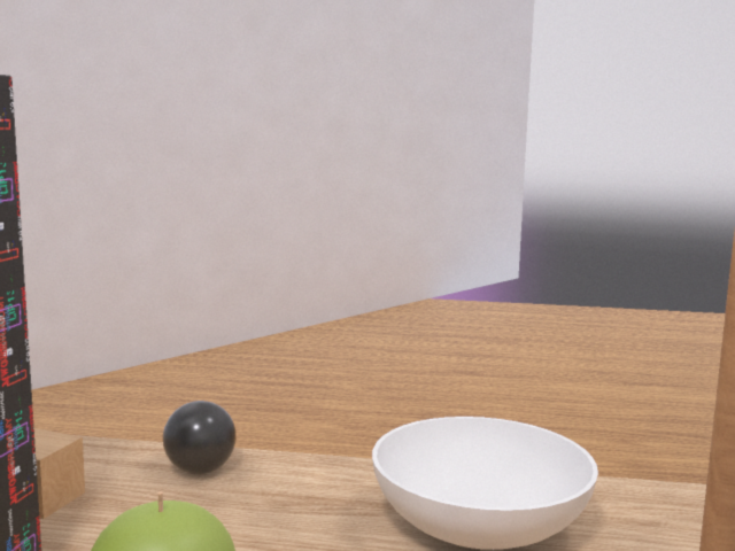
<question>what is distance between the spot at pixel (293, 474) and the spot at pixel (14, 356)
(Unit: millimetres)</question>
<answer>261</answer>
<question>the depth at the bowl seen at (484, 479) (millimetres)?</question>
<answer>616</answer>
<question>How far is the bowl seen at (484, 479) from the spot at pixel (486, 460) (millimetres)?</question>
<answer>15</answer>
<question>How far does the camera sit from the spot at pixel (188, 428) (millimetres)?</question>
<answer>611</answer>
<question>In this picture, how far from the camera is the ball seen at (199, 437) (millimetres)?</question>
<answer>609</answer>
<question>Find how much deeper the spot at pixel (293, 474) is than the spot at pixel (702, 545) in this image. (Unit: millimetres)</question>
<answer>348</answer>
<question>Not the pixel distance, the real one: how far is the spot at pixel (702, 545) from the ball seen at (199, 437) (millimetres)?</question>
<answer>403</answer>
<question>Need depth of the spot at pixel (486, 460) from the camera. (Unit: millimetres)</question>
<answer>625</answer>
